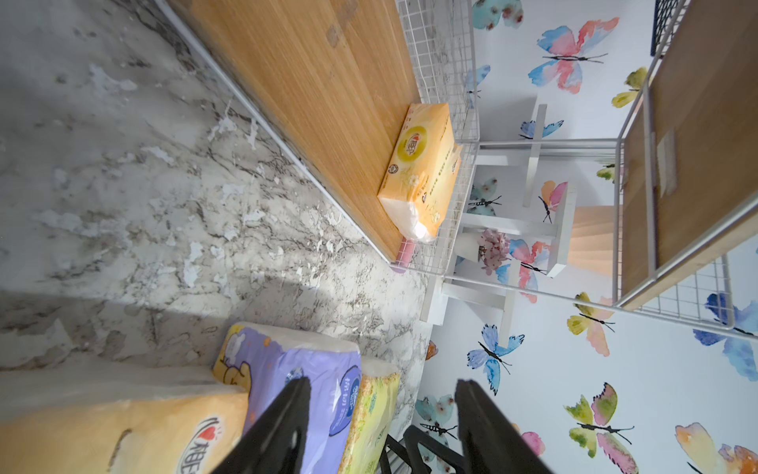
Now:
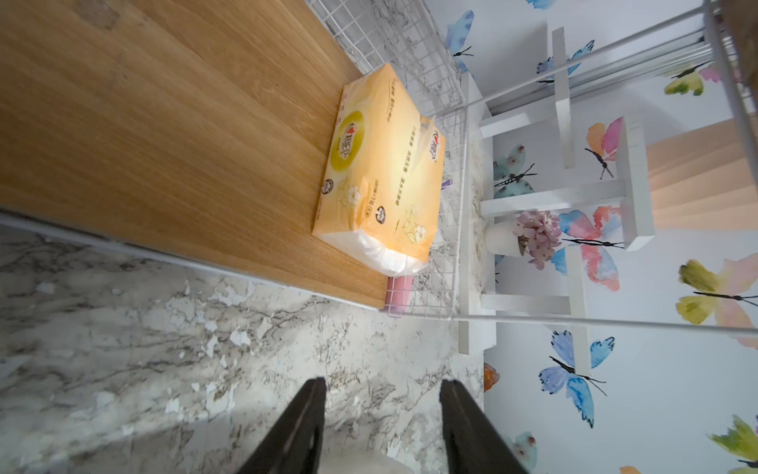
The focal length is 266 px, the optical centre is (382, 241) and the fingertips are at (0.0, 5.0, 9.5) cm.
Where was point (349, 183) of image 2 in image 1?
[411, 171]
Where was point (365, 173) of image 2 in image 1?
[424, 169]
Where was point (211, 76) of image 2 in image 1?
[360, 83]
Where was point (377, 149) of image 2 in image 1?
[432, 156]
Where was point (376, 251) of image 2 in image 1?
[415, 219]
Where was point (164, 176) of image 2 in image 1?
[333, 136]
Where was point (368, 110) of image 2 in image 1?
[431, 129]
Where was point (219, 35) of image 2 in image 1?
[368, 58]
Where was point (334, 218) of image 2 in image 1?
[396, 190]
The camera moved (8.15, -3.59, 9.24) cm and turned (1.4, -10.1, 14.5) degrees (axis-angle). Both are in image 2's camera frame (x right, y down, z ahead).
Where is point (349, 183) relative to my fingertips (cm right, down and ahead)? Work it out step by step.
Match in image 1: (411, 171)
Lens distortion: small
Without the rotation = (411, 171) rotated by (-1.4, 10.1, -14.5) degrees = (441, 165)
Disparity in x = 441 - 349 = 92 px
Pixels from centre = 441 - 382 = 59 px
Depth = (focal length * move right - pixels from centre * move ahead) / disparity = (266 * 8.15 - 59 * 9.24) / 92 = (2167.9 - 545.16) / 92 = 1622.74 / 92 = 17.6 cm
Right of the camera: about -2.2 cm
Down from the camera: about -3.6 cm
From the fingertips = (right, down, depth) - fingertips = (-2.2, -3.6, 17.6) - (0.0, 5.0, 9.5) = (-2.2, -8.6, 8.1) cm
If I closed now, would that point be between the fingertips? no
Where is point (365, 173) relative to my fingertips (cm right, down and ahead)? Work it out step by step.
Match in image 1: (424, 169)
Lens distortion: small
Without the rotation = (424, 169) rotated by (-1.4, 10.1, -14.5) degrees = (453, 159)
Disparity in x = 453 - 365 = 88 px
Pixels from centre = 453 - 382 = 71 px
Depth = (focal length * move right - pixels from centre * move ahead) / disparity = (266 * 8.15 - 71 * 9.24) / 88 = (2167.9 - 656.04) / 88 = 1511.86 / 88 = 17.2 cm
Right of the camera: about -1.1 cm
Down from the camera: about -4.1 cm
From the fingertips = (right, down, depth) - fingertips = (-1.1, -4.1, 17.2) - (0.0, 5.0, 9.5) = (-1.1, -9.1, 7.7) cm
If I closed now, would that point be between the fingertips? no
